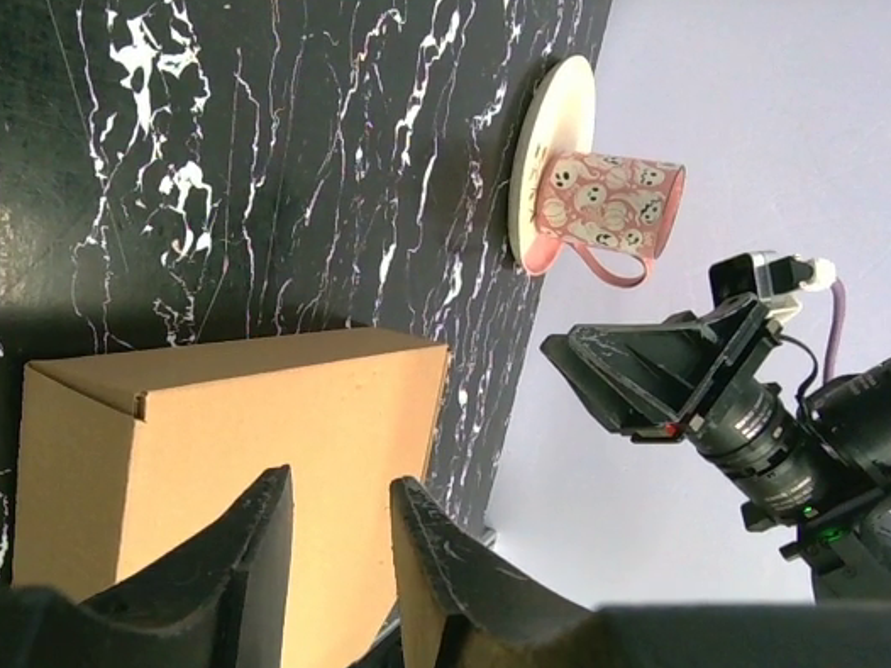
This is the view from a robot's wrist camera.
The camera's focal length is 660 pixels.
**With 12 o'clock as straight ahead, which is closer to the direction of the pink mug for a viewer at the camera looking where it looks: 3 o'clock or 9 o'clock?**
3 o'clock

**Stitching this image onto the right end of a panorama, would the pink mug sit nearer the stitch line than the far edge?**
no

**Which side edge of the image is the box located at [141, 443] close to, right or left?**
left

